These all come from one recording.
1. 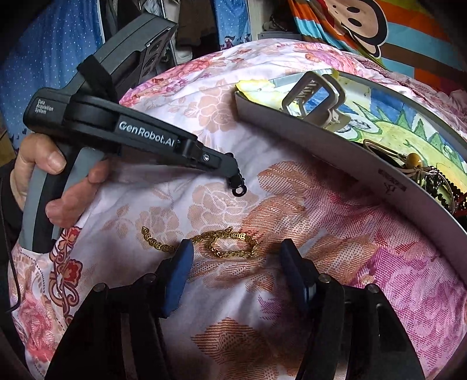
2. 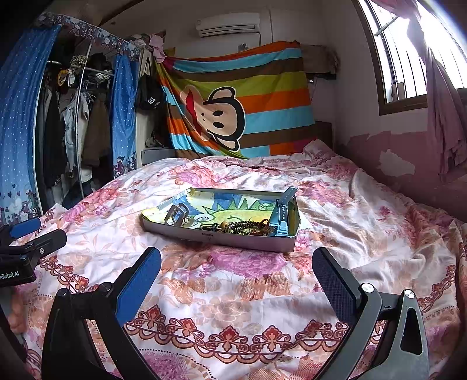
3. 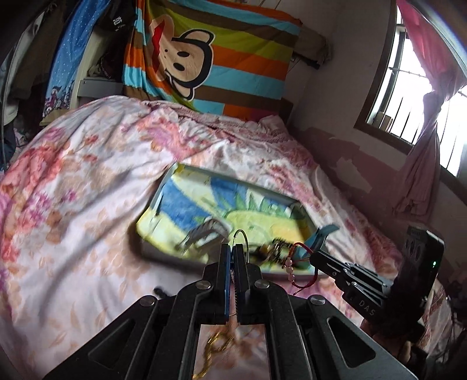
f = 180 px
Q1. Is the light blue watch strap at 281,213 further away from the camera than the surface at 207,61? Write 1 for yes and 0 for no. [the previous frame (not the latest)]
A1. 0

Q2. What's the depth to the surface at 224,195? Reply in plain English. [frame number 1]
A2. Approximately 0.149 meters.

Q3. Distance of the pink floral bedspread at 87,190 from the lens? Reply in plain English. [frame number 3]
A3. Its depth is about 0.228 meters.

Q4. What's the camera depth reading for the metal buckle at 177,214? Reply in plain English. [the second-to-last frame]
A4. Looks like 0.407 meters.

